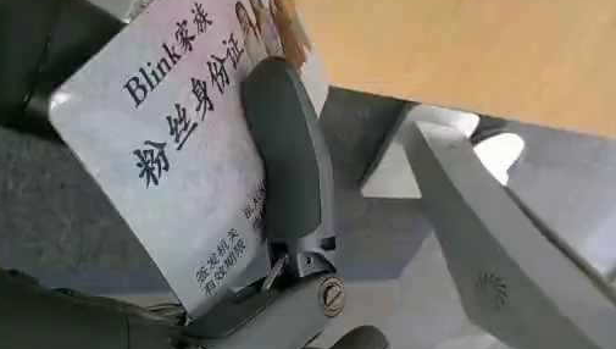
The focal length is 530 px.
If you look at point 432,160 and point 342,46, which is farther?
point 432,160

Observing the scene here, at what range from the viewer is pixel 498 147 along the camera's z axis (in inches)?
70.27

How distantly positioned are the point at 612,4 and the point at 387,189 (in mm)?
1213

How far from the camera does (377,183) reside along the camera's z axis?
1.550 m

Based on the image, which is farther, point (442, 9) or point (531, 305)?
point (531, 305)

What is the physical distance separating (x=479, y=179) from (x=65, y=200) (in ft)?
3.393

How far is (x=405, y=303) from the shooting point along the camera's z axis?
216.4cm

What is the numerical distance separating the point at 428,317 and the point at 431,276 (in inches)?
12.89

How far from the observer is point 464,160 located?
1457 mm

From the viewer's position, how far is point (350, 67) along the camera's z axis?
1.062ft

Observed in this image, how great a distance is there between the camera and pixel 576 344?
1032 millimetres

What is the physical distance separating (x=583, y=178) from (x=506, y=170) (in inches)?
20.01

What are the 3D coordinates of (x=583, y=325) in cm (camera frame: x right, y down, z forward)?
(54.9, 30.1, 104.2)

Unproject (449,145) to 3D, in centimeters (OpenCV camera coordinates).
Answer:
(39.0, -7.8, 147.4)

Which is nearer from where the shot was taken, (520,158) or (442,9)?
(442,9)

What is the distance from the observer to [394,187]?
5.232ft

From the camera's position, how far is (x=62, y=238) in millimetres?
1232

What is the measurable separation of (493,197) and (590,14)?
104.1cm

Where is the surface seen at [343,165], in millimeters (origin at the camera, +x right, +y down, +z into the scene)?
(98, -24, 1488)

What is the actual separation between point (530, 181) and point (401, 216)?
576mm

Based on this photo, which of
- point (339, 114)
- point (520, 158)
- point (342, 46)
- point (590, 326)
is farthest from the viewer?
point (520, 158)

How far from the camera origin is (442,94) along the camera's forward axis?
373 millimetres

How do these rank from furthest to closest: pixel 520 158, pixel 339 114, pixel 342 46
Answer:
pixel 520 158 > pixel 339 114 > pixel 342 46
